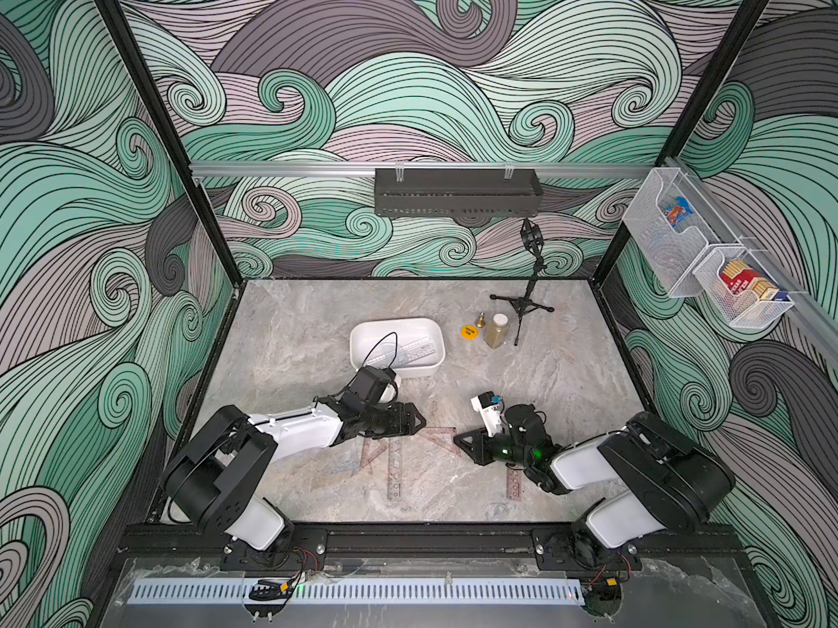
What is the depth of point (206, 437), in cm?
47.2
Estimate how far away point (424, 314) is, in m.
1.15
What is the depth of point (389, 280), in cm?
125.0
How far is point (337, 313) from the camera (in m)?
1.15
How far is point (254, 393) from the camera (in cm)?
97.2
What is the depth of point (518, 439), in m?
0.74
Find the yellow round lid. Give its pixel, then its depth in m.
(467, 332), 1.099 m
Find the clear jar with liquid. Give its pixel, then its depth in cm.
(496, 333), 100.5 cm
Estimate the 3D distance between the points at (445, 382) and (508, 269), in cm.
47.1
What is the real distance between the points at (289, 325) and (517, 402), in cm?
66.5
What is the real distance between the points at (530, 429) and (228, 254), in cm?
99.6
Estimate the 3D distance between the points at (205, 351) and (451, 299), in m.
0.74
